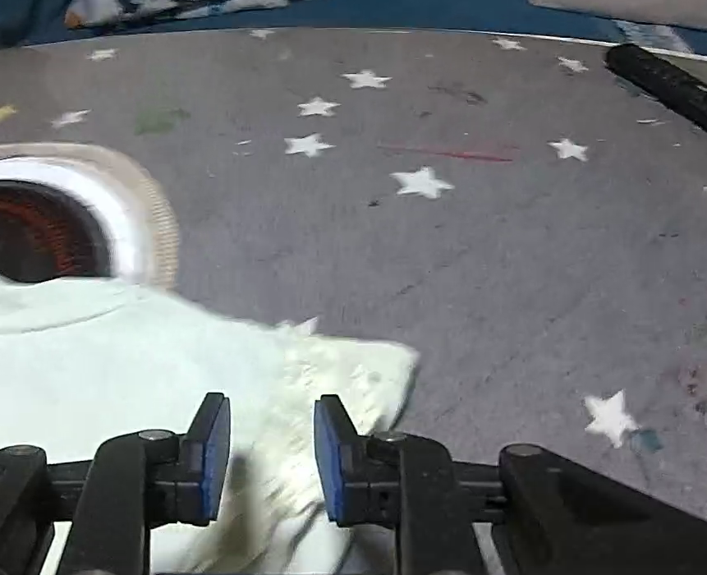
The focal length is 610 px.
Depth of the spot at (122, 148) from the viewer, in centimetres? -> 35.1
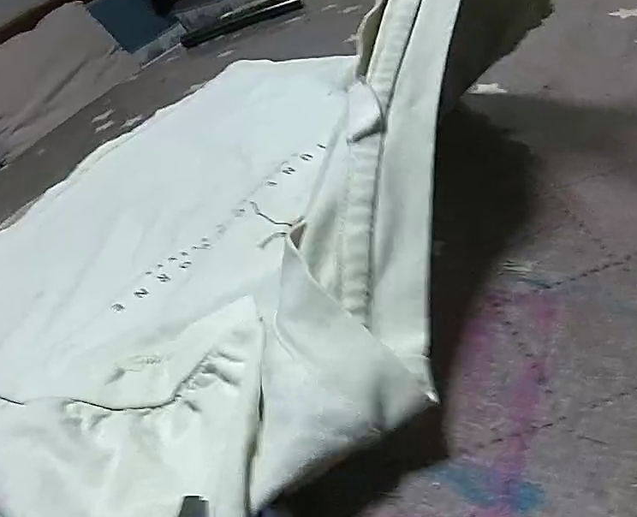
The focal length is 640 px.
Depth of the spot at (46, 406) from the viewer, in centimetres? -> 21.0
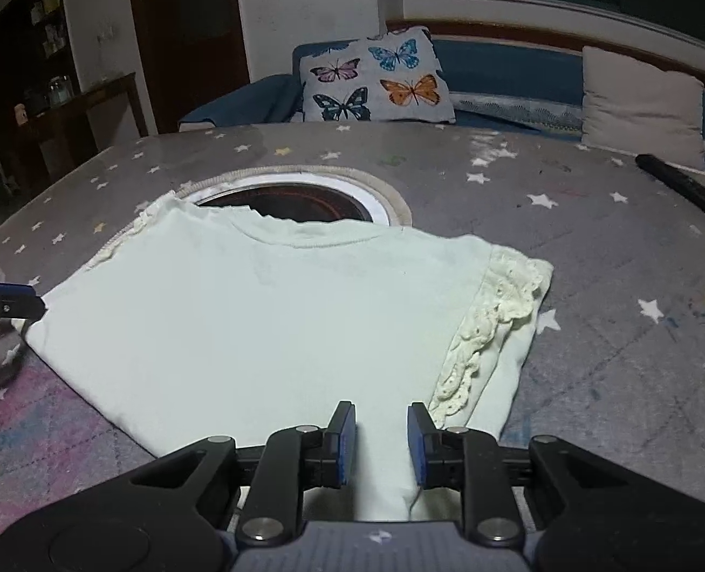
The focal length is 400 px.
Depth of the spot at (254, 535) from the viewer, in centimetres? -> 5.2
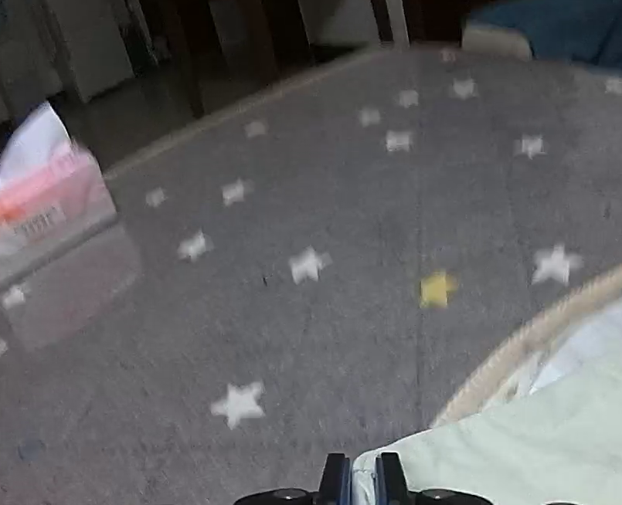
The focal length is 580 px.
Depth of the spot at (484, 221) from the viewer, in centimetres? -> 31.0
